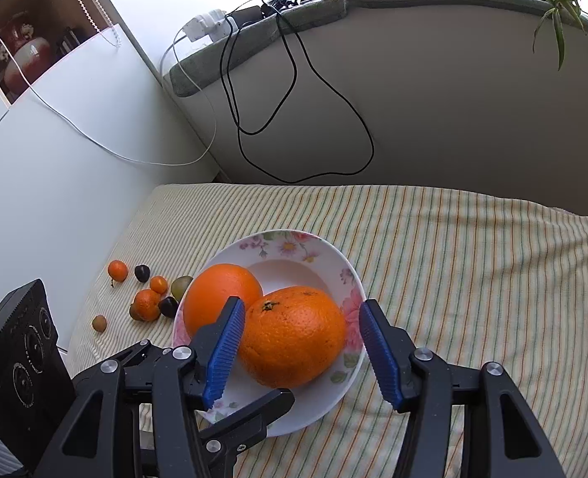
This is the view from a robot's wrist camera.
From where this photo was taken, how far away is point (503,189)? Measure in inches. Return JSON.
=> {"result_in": 13.8}
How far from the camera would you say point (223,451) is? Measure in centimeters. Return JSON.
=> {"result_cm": 7.9}
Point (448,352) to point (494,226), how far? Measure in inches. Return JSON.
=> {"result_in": 4.6}
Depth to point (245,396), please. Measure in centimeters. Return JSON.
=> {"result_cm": 17.2}
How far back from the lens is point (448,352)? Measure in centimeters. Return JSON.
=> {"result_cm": 14.6}
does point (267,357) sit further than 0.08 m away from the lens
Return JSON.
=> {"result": true}
